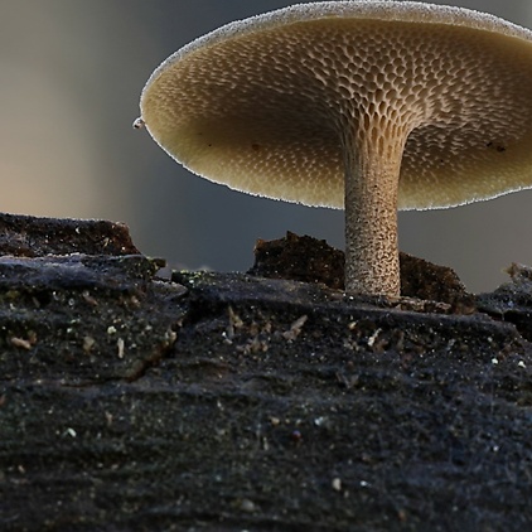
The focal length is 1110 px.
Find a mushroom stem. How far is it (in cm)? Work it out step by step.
Pixel: (372, 207)
Opposite edges: (370, 294), (373, 120)
Span in pixels = sqrt((373 - 370)^2 + (294 - 120)^2) = 174 px
Actual span ≈ 1.8 cm
Distance = focal length * actual span / span in pixels = 1110 * 1.8 / 174 = 11.5 cm
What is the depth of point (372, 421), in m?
0.087
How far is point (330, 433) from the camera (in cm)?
8.5
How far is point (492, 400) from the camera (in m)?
0.089
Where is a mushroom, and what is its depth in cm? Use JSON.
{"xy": [378, 114], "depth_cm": 11.8}
